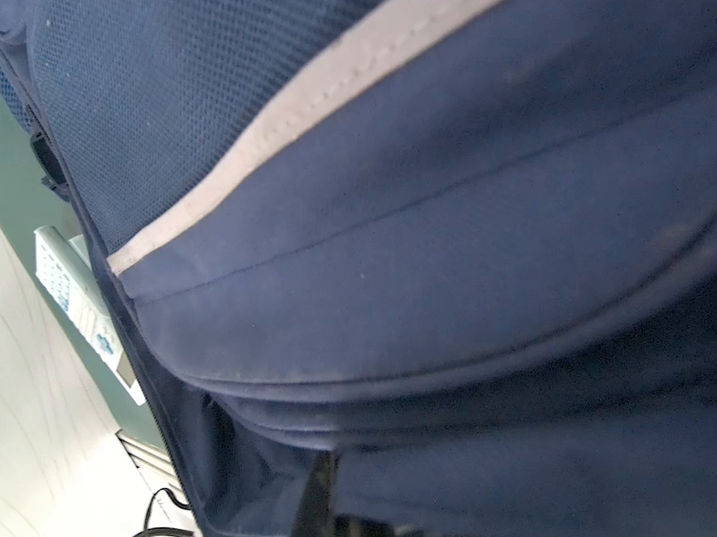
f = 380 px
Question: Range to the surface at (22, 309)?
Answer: The camera is 0.518m from the surface at (22, 309).

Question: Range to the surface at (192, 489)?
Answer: The camera is 0.147m from the surface at (192, 489).

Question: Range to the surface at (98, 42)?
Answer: The camera is 0.090m from the surface at (98, 42).

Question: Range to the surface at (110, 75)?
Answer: The camera is 0.092m from the surface at (110, 75).

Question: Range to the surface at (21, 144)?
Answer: The camera is 0.345m from the surface at (21, 144).

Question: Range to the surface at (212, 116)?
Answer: The camera is 0.079m from the surface at (212, 116).

